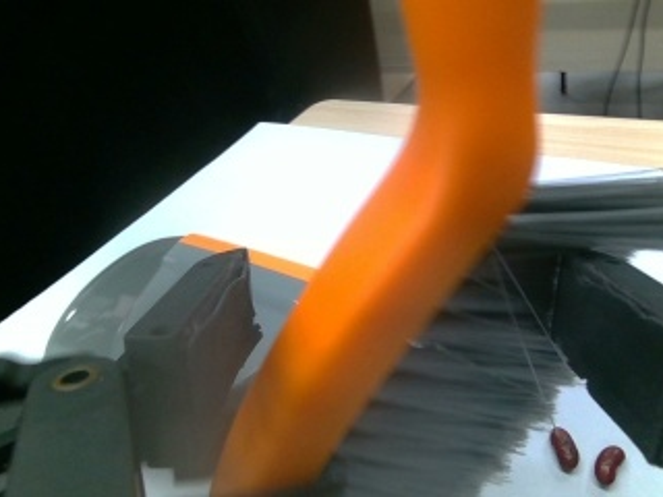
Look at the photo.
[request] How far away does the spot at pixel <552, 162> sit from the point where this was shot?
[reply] 12.8 inches
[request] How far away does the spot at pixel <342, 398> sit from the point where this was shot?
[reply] 2.9 inches
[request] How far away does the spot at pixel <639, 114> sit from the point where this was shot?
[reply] 54.1 inches
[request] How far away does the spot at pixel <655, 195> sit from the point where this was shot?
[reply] 3.3 inches
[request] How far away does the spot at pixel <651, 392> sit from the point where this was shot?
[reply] 2.7 inches
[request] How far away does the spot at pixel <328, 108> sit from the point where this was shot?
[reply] 21.7 inches
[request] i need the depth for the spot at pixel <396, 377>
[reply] 3.6 inches
